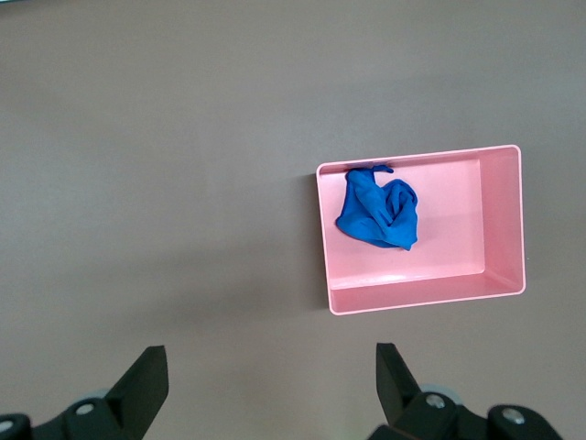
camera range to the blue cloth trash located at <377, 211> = 58.8 cm
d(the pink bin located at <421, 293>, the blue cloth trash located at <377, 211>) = 16.5 cm
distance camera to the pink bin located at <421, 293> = 61.0 cm
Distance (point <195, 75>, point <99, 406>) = 60.9 cm
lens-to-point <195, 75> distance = 61.7 cm
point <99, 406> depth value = 10.6 cm
